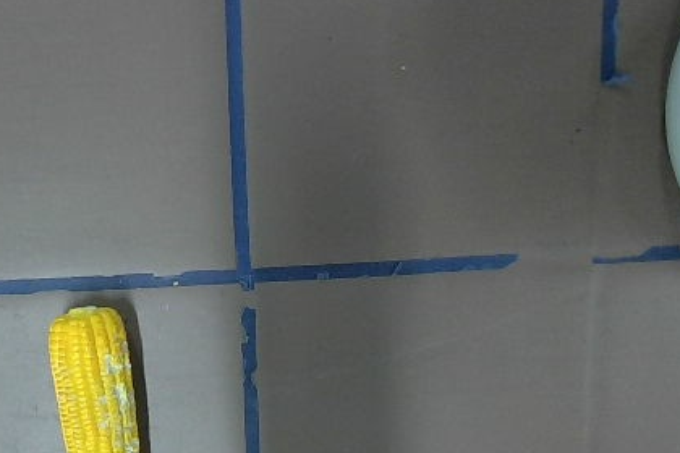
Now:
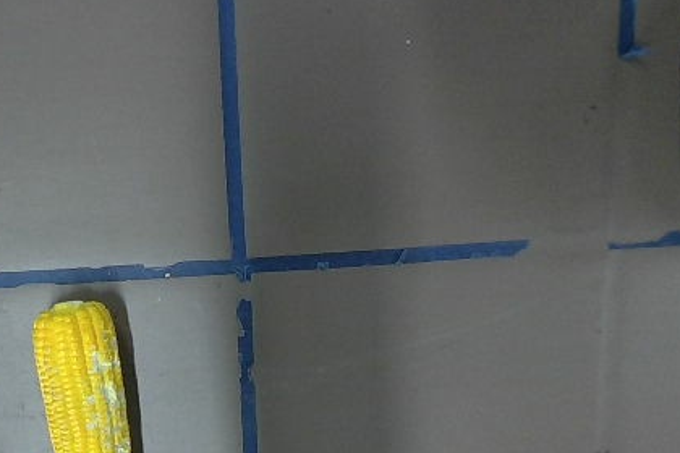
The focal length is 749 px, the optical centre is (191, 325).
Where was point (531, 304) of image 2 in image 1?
[521, 315]
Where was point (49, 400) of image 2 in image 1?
[63, 400]
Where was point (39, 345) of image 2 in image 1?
[55, 348]
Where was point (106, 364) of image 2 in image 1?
[117, 367]
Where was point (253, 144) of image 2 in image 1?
[258, 161]
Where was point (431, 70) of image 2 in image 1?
[425, 94]
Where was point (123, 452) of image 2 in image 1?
[132, 451]
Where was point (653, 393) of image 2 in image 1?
[637, 401]
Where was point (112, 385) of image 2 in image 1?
[123, 387]
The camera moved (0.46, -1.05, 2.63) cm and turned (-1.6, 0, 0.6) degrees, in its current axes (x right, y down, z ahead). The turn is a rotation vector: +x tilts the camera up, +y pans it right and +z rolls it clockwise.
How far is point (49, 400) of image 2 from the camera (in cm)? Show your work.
In image 1: (63, 400)
Lens distortion: small
With the camera's turn undone = (63, 400) rotated by (1.6, 0, -0.6) degrees = (64, 380)
Shift in y = 380 - 400 = -20 px
Pixels from centre = 380 - 325 = 55 px
Depth = (focal length * move down - pixels from centre * move ahead) / shift = (749 * (-1.05) - 55 * 2.63) / (-20) = (-786.45 - 144.65) / (-20) = -931.1 / (-20) = 46.6 cm
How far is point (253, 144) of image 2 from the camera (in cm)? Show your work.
In image 1: (258, 161)
Lens distortion: small
With the camera's turn undone = (258, 161) rotated by (1.6, 0, -0.6) degrees = (257, 138)
Shift in y = 138 - 144 = -6 px, too small to triangulate
Depth by eye ~ 47.0 cm
